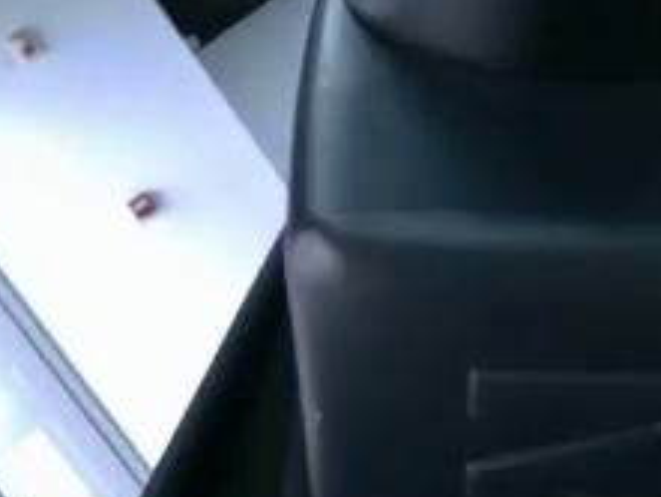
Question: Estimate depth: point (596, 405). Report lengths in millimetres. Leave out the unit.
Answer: 58

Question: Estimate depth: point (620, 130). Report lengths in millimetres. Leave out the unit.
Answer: 59

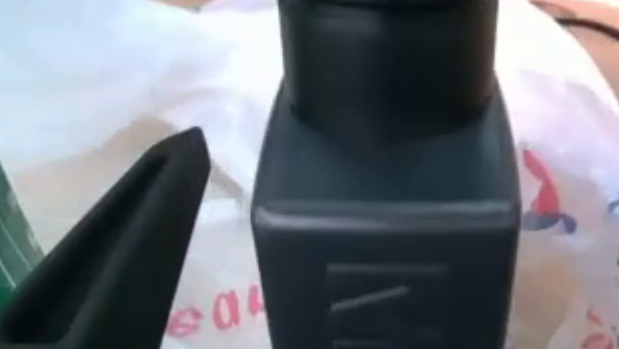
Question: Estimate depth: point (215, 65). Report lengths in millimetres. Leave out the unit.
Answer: 259

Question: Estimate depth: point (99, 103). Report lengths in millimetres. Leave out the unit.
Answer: 250

